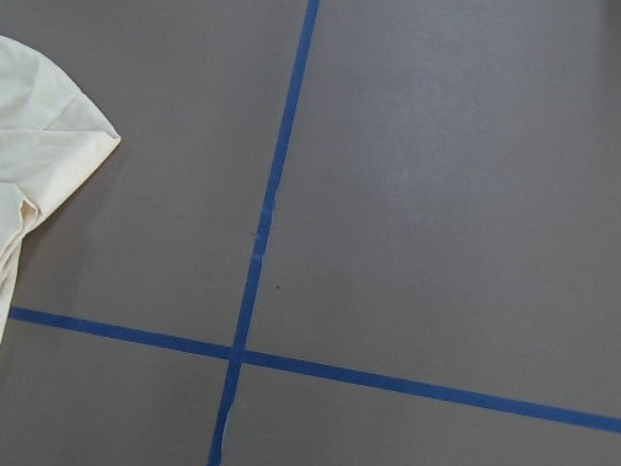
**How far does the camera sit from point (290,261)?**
About 17.7 inches from the camera.

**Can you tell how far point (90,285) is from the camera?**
Point (90,285) sits about 17.9 inches away.

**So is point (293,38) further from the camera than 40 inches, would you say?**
No.

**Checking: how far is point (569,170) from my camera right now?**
Maybe 18.1 inches.

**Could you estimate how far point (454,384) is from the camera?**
It's about 16.6 inches away.

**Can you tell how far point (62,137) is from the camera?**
I'd estimate 19.1 inches.

